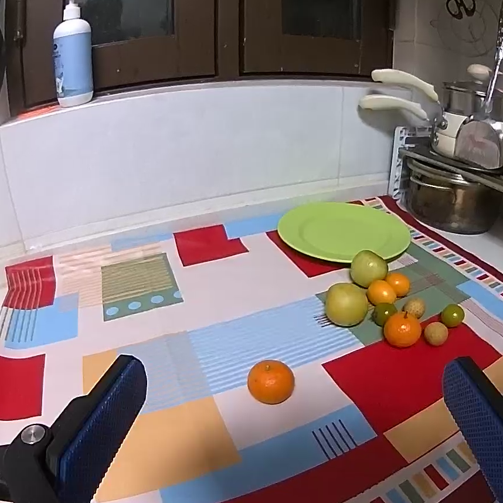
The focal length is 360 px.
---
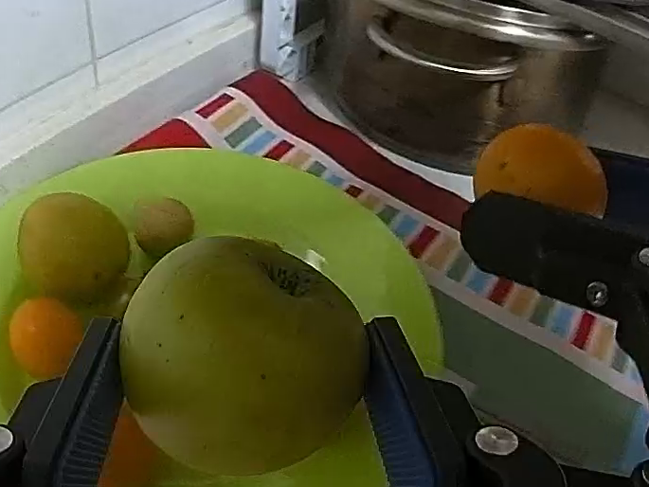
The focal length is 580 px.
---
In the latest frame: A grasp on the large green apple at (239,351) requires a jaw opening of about 4.5cm.
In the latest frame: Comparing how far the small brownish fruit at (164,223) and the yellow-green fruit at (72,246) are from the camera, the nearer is the yellow-green fruit.
